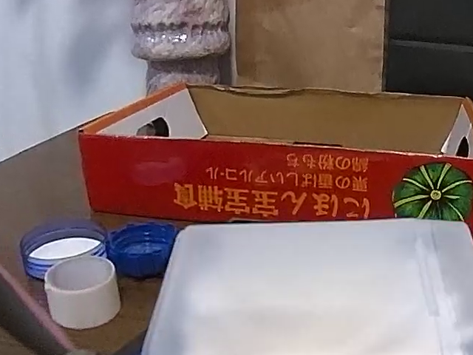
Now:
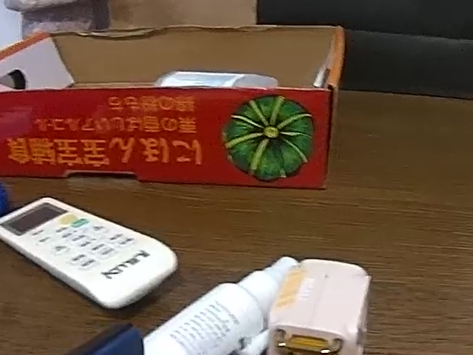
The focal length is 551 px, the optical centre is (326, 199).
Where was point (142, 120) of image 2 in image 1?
[316, 177]
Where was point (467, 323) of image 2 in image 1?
out of view
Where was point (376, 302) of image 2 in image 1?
out of view
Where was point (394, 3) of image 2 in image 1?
out of view
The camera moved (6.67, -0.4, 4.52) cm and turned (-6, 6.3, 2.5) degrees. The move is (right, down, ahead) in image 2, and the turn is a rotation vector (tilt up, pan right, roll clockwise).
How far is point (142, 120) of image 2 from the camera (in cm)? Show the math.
Match in image 1: (316, 177)
Lens distortion: too large to triangulate
Estimated depth ≈ 34.1 cm
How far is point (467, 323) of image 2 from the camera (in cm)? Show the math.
Match in image 1: out of view, so can't triangulate
Estimated depth ≈ 24.8 cm
